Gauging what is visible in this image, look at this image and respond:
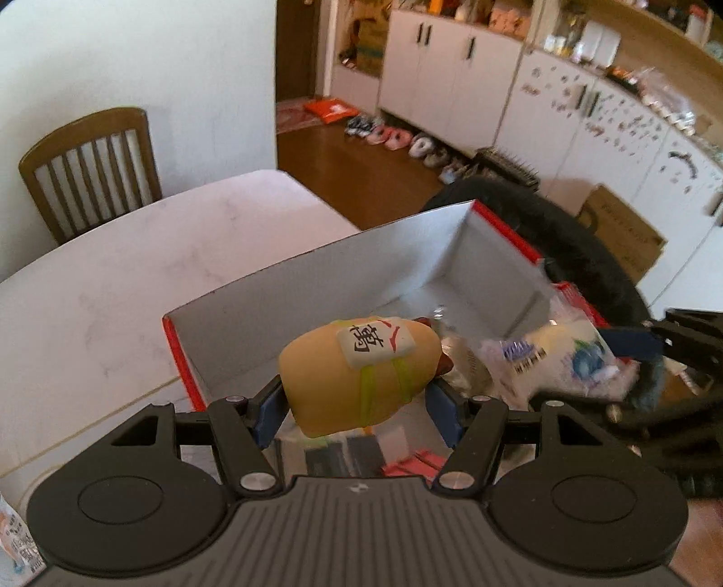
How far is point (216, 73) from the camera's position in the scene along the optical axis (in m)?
0.814

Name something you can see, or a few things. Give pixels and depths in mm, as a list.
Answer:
- white table (112, 292): 313 mm
- white cardboard box (316, 279): 247 mm
- yellow squishy toy (361, 370): 110 mm
- packet (556, 362): 135 mm

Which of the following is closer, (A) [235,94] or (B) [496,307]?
(B) [496,307]

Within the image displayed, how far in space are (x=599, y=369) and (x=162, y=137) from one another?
3.852 ft

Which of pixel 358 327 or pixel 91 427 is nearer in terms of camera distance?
pixel 358 327

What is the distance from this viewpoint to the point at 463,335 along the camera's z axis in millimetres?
326

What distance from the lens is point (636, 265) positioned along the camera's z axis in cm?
111.9

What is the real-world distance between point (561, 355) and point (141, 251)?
434 millimetres

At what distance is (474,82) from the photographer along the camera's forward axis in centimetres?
152.8

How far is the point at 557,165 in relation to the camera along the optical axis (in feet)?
4.577

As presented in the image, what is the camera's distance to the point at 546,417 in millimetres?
80

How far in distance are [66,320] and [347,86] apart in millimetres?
2776

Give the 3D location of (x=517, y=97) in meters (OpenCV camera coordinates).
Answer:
(0.833, -1.056, 1.377)

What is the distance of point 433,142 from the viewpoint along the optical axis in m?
2.064

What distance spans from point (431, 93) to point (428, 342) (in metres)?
2.180

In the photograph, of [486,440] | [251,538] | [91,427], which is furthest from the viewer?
[91,427]

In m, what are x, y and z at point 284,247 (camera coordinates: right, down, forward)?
(-0.084, -0.062, 0.382)

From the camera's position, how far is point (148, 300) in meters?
0.314
